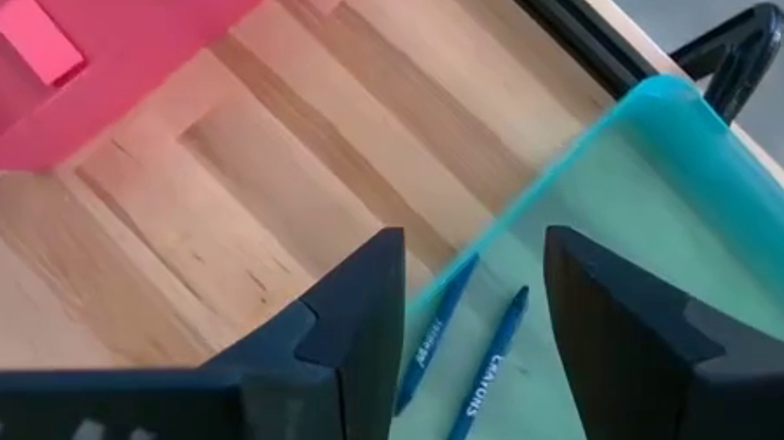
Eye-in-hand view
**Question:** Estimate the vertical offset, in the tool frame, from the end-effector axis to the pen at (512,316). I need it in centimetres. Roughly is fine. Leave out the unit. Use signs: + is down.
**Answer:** 13

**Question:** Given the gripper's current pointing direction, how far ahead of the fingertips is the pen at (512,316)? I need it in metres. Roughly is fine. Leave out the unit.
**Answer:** 0.15

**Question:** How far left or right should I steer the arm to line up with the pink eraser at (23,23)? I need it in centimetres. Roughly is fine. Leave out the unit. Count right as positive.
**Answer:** -21

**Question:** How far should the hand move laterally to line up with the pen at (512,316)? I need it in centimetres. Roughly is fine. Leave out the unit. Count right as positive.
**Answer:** 3

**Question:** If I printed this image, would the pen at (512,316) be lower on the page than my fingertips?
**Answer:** yes

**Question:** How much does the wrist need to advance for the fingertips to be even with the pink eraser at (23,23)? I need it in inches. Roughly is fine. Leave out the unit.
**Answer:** 7

